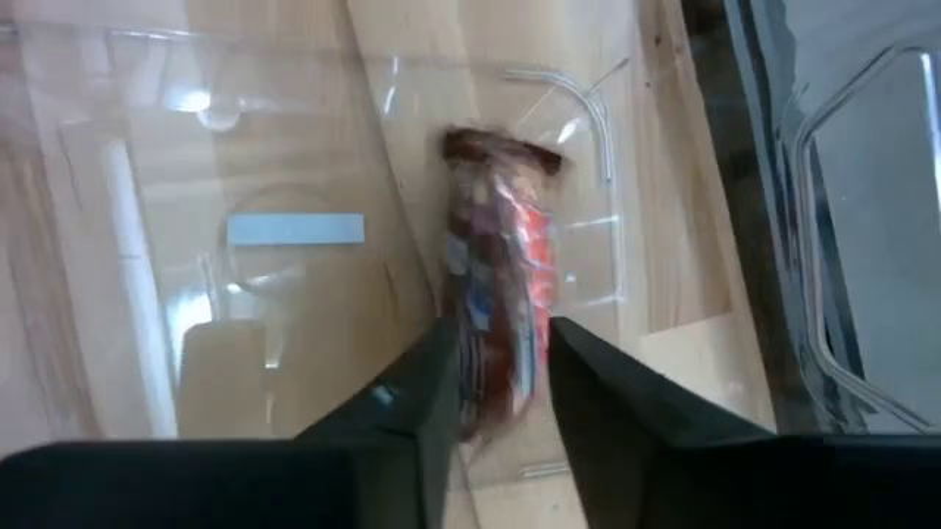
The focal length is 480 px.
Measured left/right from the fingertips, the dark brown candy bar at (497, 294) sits 0.2 cm left.
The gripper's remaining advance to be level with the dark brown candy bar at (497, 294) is 2.8 cm.
